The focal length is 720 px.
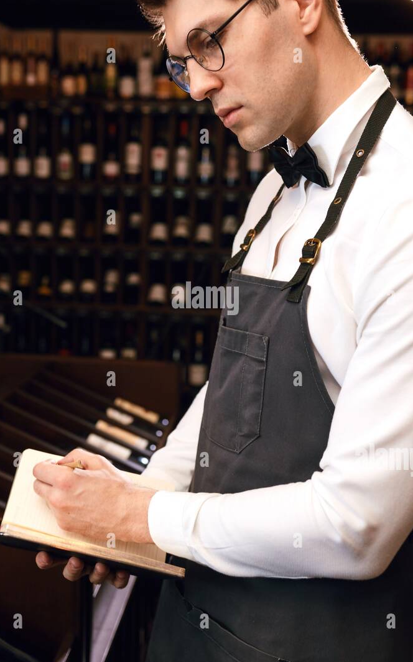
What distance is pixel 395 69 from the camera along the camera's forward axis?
4.71 metres

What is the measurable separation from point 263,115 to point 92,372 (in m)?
1.98

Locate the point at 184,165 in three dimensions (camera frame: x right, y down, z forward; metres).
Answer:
(-0.15, -1.11, 4.81)

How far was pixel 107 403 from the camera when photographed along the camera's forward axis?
277 cm

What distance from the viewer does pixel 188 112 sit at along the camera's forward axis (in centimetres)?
472

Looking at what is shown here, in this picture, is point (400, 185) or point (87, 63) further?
point (87, 63)

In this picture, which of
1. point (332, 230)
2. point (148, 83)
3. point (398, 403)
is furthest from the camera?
point (148, 83)

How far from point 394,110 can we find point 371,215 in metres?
0.18

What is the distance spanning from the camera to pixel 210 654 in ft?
3.56

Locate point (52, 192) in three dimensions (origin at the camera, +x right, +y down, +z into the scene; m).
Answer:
(-1.06, -0.96, 4.95)

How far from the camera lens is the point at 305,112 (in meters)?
1.02

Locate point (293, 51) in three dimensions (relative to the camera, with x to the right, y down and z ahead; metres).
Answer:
(0.12, -0.37, 0.96)

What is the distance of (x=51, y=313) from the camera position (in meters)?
5.05

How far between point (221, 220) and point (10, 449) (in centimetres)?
307

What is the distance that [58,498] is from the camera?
1022 millimetres

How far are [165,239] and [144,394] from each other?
221cm

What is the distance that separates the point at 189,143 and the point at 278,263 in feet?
13.2

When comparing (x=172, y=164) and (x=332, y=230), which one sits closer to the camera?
(x=332, y=230)

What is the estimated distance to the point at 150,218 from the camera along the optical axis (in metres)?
4.95

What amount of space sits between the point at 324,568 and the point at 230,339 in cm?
36

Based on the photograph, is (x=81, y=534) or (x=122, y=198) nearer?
(x=81, y=534)

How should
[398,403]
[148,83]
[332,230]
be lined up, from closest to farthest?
[398,403] → [332,230] → [148,83]

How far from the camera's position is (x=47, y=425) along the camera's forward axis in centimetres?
230
